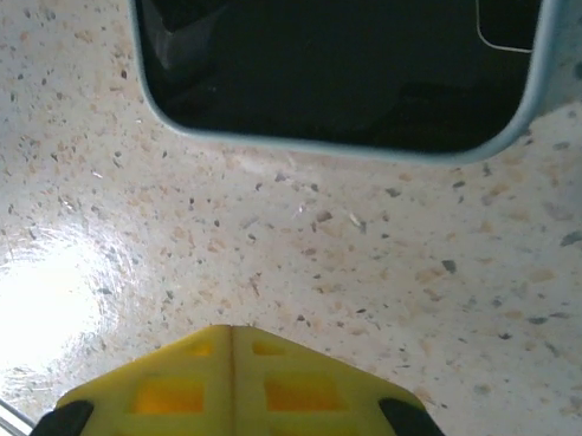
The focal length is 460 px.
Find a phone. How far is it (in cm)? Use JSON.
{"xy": [332, 7], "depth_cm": 8.3}
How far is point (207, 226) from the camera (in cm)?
11.7
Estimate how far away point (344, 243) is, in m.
0.099
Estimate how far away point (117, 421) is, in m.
0.060
